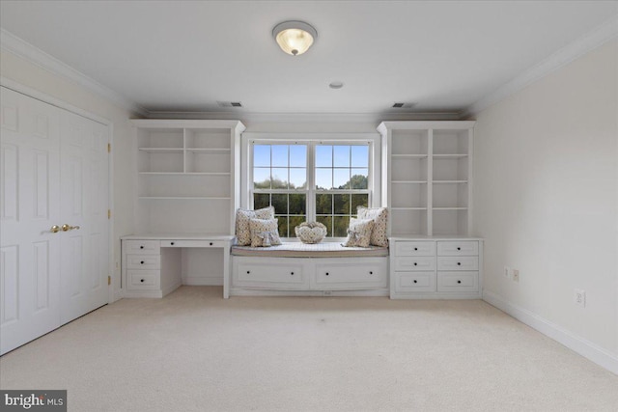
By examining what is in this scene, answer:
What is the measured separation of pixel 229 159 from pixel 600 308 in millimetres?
4105

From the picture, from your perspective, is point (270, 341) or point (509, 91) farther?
point (509, 91)

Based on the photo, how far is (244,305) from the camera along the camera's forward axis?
348 cm

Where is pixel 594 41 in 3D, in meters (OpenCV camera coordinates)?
(2.07, -1.20, 2.23)

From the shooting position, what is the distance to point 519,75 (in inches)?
117

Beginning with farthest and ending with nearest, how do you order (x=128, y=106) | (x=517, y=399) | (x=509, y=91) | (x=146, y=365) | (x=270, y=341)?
(x=128, y=106), (x=509, y=91), (x=270, y=341), (x=146, y=365), (x=517, y=399)

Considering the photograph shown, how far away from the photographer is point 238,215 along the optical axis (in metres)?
4.02

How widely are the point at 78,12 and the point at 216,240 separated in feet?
8.10

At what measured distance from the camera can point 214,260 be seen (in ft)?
14.2

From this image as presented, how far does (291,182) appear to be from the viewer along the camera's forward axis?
4465 millimetres

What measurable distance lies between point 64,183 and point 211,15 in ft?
7.01

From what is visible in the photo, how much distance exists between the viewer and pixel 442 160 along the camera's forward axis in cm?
432

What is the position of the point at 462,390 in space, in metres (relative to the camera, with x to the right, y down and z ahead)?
(0.94, 1.14, 1.90)

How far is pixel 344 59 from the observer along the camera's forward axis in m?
2.63

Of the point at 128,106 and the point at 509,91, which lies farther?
the point at 128,106

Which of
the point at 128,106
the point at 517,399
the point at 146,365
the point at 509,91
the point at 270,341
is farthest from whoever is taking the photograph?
the point at 128,106

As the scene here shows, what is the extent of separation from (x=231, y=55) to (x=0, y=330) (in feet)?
9.01

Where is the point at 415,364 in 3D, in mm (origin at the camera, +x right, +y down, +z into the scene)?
(763, 1133, 2207)

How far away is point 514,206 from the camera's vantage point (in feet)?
10.4

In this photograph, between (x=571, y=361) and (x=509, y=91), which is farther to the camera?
(x=509, y=91)

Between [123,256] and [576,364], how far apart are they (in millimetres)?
4460

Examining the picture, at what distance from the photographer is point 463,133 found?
13.7 feet

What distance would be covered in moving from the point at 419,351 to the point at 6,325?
10.4 ft
